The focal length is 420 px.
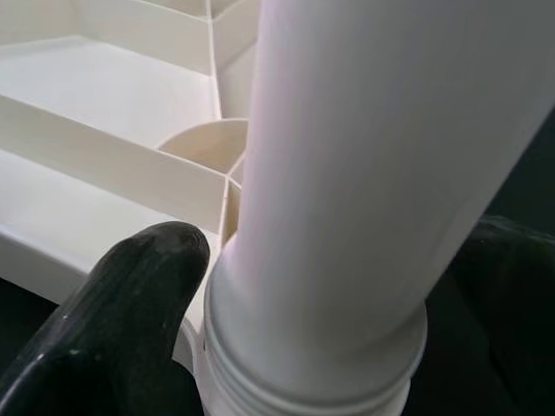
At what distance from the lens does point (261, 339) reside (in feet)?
0.231

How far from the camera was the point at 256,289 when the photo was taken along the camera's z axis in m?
0.067

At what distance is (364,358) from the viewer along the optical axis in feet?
0.229

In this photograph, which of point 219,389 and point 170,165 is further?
point 170,165

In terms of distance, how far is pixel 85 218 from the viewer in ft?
0.517

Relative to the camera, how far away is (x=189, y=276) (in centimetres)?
8.2

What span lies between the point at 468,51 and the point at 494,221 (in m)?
0.049

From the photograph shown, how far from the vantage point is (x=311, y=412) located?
0.240 feet

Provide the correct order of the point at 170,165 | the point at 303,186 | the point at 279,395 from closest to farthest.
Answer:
the point at 303,186
the point at 279,395
the point at 170,165

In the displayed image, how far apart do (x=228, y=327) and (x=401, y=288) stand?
32mm

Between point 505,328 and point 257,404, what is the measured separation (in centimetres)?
4.6

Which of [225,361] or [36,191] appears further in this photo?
[36,191]

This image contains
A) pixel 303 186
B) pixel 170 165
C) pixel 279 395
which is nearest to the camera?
pixel 303 186

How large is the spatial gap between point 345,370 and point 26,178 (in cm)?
15.7

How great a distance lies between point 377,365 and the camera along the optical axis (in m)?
0.071

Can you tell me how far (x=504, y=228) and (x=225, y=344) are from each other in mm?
56

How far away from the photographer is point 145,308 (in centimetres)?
6.7

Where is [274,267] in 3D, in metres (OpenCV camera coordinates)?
(0.000, 0.009, 0.062)

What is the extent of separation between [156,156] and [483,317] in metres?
0.118

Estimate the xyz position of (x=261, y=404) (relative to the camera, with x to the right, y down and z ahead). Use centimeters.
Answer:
(-0.3, 3.5, 7.7)

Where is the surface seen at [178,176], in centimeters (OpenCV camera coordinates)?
(-3.6, -1.2, 15.3)

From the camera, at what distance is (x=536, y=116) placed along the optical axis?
0.047 metres

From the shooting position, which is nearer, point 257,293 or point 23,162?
point 257,293
